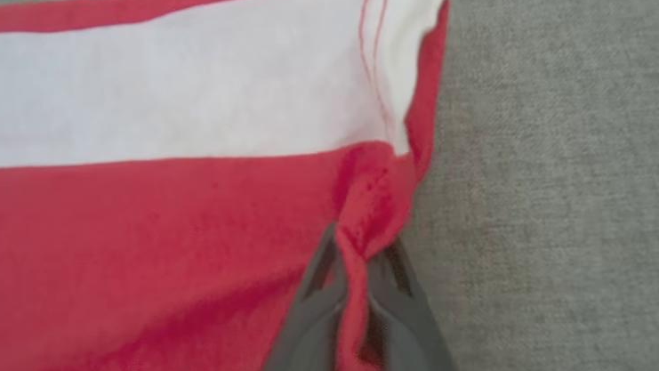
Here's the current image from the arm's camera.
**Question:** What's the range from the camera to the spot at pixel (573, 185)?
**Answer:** It's 98 mm away.

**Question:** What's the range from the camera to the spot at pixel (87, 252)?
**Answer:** It's 114 mm away.

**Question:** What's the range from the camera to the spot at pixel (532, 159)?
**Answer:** It's 102 mm away.

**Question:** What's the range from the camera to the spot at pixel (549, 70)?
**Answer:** It's 110 mm away.

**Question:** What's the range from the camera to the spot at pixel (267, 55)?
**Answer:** It's 122 mm away.

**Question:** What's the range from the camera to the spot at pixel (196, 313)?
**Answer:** It's 102 mm away.

